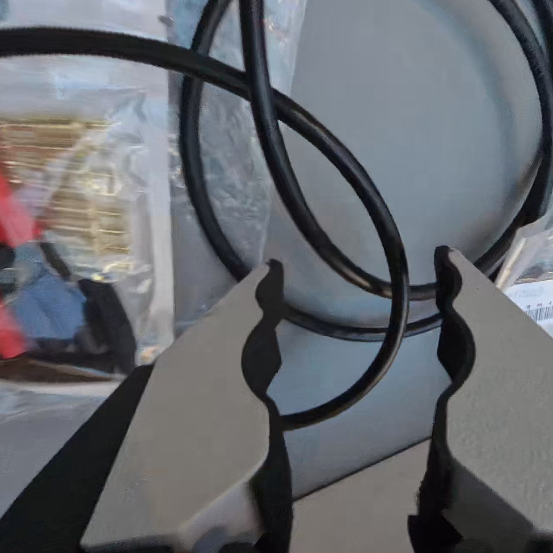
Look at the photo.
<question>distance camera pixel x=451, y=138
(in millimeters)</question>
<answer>About 170 mm.</answer>
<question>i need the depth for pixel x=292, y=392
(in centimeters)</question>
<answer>About 19.2 cm.</answer>
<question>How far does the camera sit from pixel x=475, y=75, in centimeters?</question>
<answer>About 16.4 cm.</answer>
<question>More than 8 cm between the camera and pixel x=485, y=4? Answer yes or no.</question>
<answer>Yes.</answer>
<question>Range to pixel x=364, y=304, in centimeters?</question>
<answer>About 18.5 cm.</answer>
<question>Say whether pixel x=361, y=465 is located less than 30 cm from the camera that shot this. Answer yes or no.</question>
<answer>Yes.</answer>
